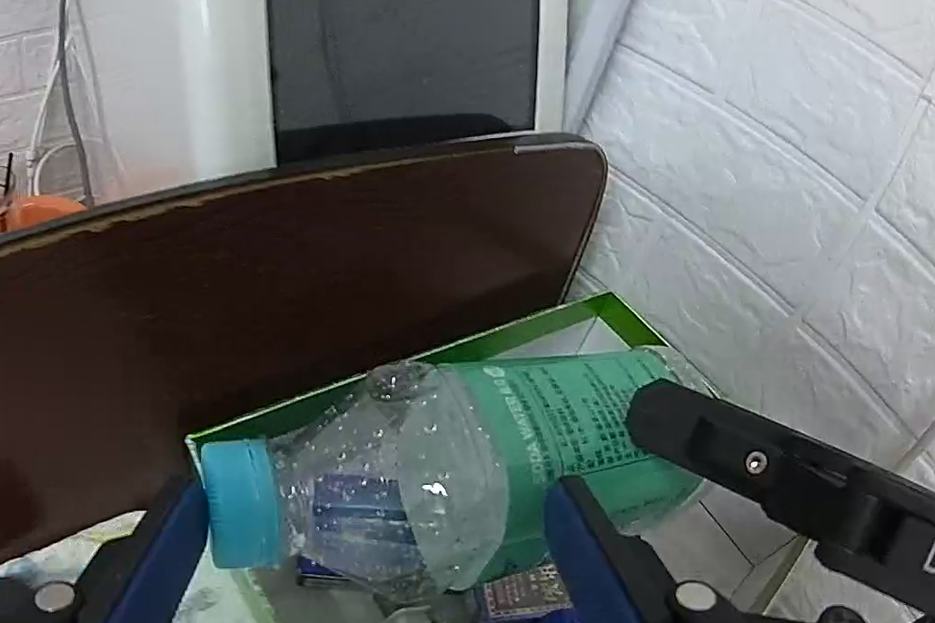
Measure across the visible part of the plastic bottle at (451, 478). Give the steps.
Actual size ≈ 5.2 cm
Edges: (437, 366), (466, 587)
Size in the image = √((466 − 437)² + (587 − 366)²) = 223 px
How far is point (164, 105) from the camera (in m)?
0.202
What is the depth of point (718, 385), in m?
0.298
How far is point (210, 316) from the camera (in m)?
0.191
